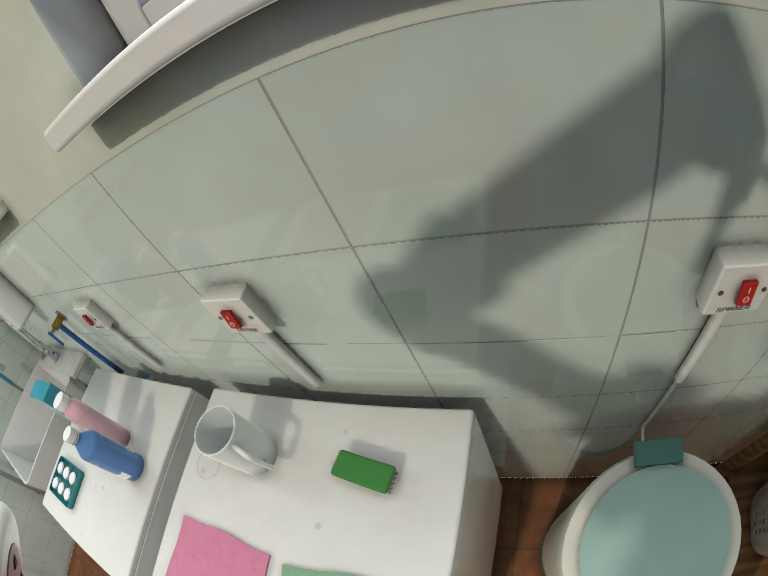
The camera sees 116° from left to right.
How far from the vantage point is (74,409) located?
26.32 inches

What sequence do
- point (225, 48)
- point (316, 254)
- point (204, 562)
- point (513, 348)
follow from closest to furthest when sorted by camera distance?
point (225, 48) < point (316, 254) < point (513, 348) < point (204, 562)

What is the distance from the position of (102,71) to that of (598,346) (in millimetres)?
620

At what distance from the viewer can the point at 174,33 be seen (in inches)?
6.92

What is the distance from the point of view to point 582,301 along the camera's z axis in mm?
394

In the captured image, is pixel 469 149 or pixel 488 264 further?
pixel 488 264

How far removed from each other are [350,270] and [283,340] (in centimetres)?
25.0

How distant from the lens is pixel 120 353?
38.82 inches

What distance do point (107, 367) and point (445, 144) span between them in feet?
5.14

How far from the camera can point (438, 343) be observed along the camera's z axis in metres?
0.53

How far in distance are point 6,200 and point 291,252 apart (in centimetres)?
63.2

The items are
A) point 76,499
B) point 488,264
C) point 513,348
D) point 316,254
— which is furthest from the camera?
point 76,499

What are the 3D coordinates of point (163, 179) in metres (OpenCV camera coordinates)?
(-0.247, -0.122, 0.365)

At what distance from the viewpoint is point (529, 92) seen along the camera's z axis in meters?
0.23

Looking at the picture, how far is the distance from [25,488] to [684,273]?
295.8 centimetres

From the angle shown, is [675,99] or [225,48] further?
[225,48]

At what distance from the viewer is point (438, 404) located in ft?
2.34

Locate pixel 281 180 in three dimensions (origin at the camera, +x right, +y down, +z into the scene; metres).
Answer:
(-0.098, -0.102, 0.343)

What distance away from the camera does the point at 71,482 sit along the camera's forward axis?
2.416 ft

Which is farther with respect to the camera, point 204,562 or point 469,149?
point 204,562

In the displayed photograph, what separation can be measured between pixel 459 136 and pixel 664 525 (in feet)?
2.26

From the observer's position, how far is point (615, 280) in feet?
1.17

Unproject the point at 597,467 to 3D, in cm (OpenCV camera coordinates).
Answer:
(68.2, 57.4, 98.7)
